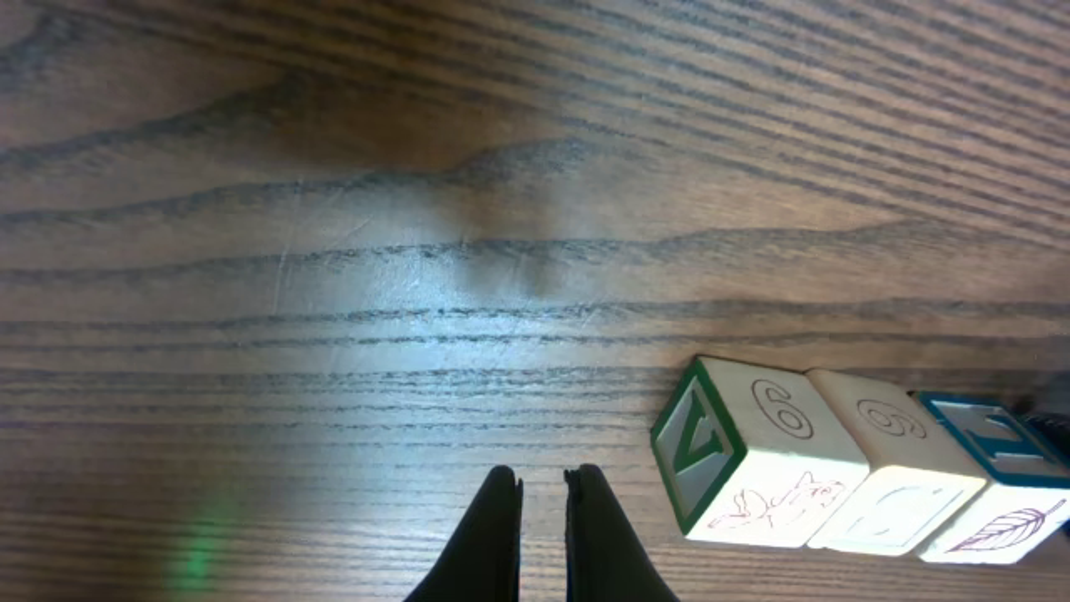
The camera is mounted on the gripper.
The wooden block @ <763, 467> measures 4.5 cm across.
